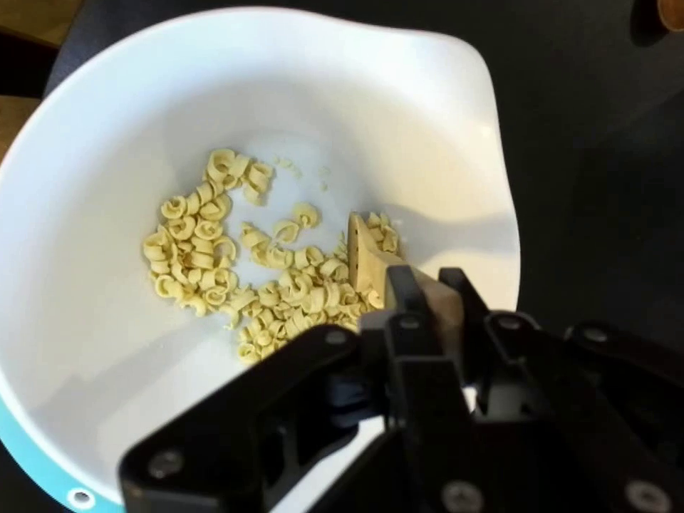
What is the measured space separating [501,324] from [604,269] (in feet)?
1.283

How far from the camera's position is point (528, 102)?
0.426 meters

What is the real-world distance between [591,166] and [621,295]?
122 mm

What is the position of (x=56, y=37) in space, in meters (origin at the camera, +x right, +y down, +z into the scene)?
(-0.599, -0.460, 1.093)

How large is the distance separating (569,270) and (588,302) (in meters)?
0.036

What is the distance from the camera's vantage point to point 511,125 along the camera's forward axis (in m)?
0.429

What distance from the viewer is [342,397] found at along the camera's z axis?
11.9 cm

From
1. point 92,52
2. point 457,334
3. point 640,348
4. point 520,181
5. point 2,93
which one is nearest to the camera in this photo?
point 640,348

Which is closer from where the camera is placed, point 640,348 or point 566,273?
point 640,348

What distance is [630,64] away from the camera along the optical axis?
16.67 inches

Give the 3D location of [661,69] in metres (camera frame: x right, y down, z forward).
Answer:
(0.258, -0.151, 0.426)

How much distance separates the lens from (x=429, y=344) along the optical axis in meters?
0.114

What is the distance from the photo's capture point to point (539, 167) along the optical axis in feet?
1.441

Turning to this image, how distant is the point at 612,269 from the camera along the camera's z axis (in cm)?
46.6

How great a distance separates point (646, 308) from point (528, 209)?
149mm

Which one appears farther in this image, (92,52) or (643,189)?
(643,189)

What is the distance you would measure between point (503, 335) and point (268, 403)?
5.6 centimetres

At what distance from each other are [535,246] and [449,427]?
1.316ft

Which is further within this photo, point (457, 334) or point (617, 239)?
point (617, 239)

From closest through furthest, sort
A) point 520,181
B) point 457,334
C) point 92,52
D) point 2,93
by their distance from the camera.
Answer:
1. point 457,334
2. point 92,52
3. point 520,181
4. point 2,93

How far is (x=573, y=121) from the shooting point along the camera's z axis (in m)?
0.432

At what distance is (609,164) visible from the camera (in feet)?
1.452

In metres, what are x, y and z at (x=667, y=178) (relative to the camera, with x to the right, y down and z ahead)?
(0.277, -0.066, 0.449)
